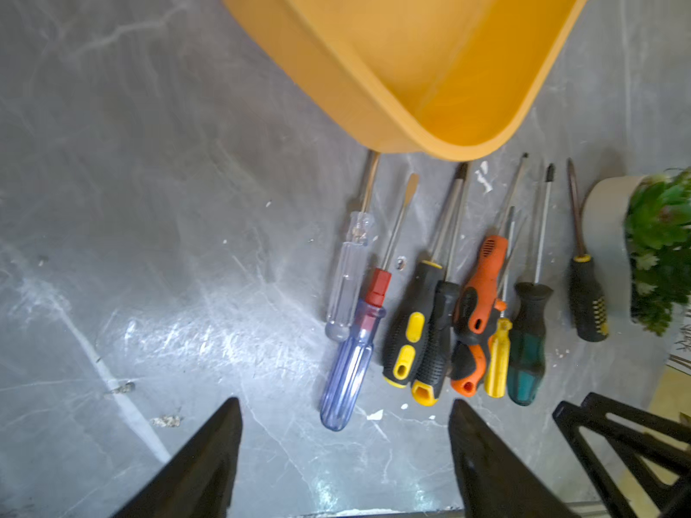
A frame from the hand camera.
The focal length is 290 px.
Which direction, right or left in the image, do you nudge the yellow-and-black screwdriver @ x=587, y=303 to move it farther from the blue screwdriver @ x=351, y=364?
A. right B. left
A.
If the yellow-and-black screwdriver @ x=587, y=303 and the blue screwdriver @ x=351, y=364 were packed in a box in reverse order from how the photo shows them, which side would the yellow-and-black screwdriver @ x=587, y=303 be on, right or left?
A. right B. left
B.
